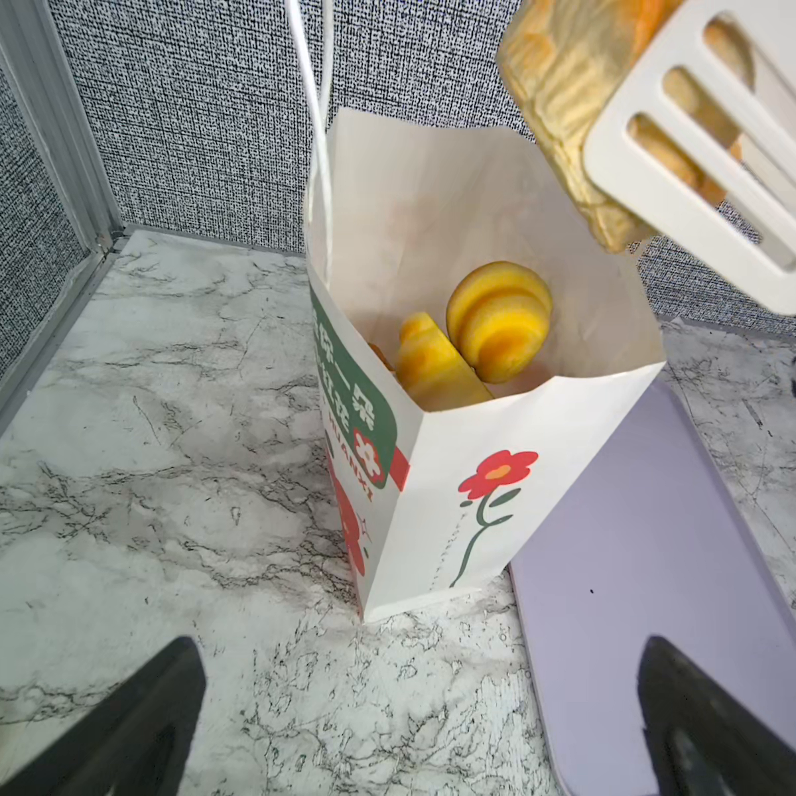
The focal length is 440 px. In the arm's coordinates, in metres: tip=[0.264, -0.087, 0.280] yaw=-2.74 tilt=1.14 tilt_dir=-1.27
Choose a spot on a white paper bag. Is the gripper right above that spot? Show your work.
White paper bag: pixel (483, 496)
Going straight down, the gripper lands at: (332, 738)
Error right in the picture ≈ 0.052 m
Error up in the picture ≈ 0.080 m
Picture right, in the arm's axes = (cos(yaw), sin(yaw)) = (cos(-2.74), sin(-2.74)) = (-0.920, -0.391)
Picture up, in the arm's axes = (-sin(yaw), cos(yaw)) = (0.391, -0.920)
Move = error right * picture right + error up * picture up = 0.052 * (-0.920, -0.391) + 0.080 * (0.391, -0.920) = (-0.017, -0.094) m
Goal = tip + move = (0.264, -0.087) + (-0.017, -0.094) = (0.247, -0.181) m
Distance to move = sqrt((-0.017)^2 + (-0.094)^2) = 0.096 m
Lined up (within 0.02 m)? 0.096 >= 0.02, so no
